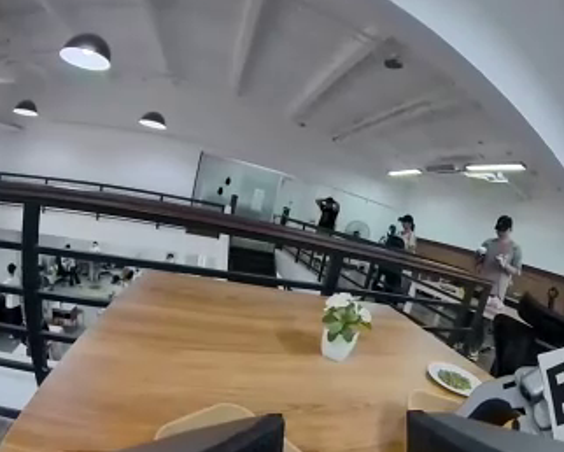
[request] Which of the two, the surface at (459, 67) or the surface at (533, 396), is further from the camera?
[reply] the surface at (459, 67)
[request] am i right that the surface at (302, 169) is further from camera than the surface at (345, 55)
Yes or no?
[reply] yes
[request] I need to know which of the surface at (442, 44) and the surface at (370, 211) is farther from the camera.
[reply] the surface at (370, 211)
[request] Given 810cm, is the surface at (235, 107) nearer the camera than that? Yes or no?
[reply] yes
